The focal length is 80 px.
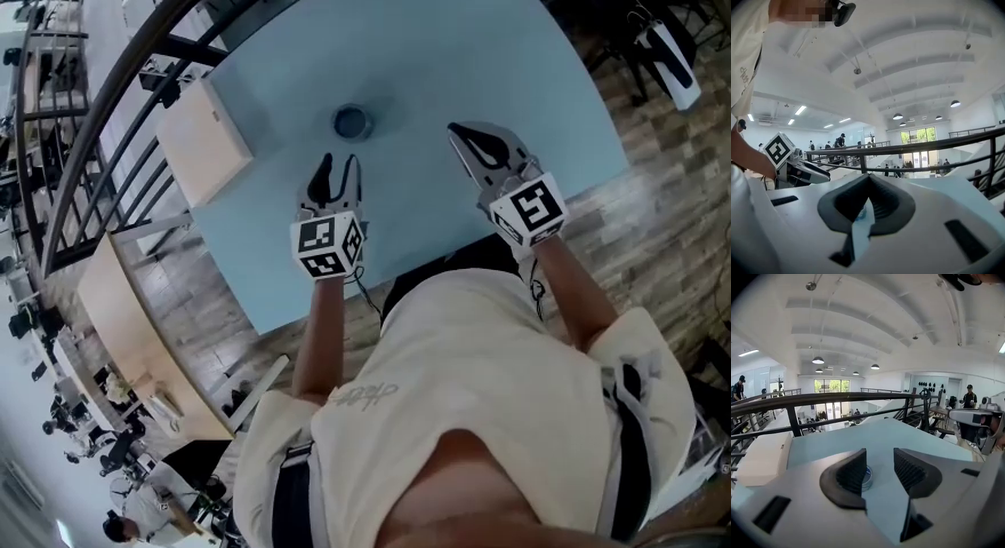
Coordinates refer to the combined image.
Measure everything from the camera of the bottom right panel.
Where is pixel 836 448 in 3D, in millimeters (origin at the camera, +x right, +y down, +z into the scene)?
(-170, 197, 397)

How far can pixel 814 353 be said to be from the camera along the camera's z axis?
4069 mm

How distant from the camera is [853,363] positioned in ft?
19.512

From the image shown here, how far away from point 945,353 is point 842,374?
21.638 feet

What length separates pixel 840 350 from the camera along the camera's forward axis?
4.128 m

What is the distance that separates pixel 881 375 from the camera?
5.796m

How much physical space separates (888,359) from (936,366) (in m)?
3.116

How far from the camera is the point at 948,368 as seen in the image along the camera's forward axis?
6.988ft

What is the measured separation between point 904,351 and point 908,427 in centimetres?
507.4

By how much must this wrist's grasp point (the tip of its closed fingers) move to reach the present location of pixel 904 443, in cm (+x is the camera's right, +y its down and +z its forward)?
(19.2, 14.6, 33.2)

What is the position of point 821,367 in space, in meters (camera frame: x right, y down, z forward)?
(-3.549, -3.233, 5.348)

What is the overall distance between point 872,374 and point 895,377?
6.756 feet

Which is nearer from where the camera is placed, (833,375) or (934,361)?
(934,361)

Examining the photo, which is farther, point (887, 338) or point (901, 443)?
point (887, 338)

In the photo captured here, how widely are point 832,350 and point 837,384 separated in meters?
2.769

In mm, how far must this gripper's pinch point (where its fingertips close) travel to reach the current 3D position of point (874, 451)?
322

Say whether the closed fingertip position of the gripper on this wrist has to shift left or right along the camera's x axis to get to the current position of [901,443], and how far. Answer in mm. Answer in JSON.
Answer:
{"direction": "right", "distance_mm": 174}

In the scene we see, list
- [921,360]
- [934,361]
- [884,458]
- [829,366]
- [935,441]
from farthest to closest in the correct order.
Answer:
[829,366] > [921,360] > [934,361] > [935,441] > [884,458]

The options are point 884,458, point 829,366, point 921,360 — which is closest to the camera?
point 884,458

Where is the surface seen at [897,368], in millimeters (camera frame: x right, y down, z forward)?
(1718, -2571, 4367)

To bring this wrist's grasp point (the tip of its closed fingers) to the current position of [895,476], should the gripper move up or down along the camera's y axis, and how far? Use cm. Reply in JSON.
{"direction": "down", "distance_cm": 19.8}

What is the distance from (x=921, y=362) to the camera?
314.1 centimetres

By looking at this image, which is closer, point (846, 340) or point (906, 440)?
point (906, 440)

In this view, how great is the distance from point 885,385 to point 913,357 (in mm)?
2686

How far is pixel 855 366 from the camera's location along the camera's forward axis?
621.3 centimetres

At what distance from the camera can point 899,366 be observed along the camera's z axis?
164.54 inches

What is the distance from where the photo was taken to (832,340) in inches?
125.68
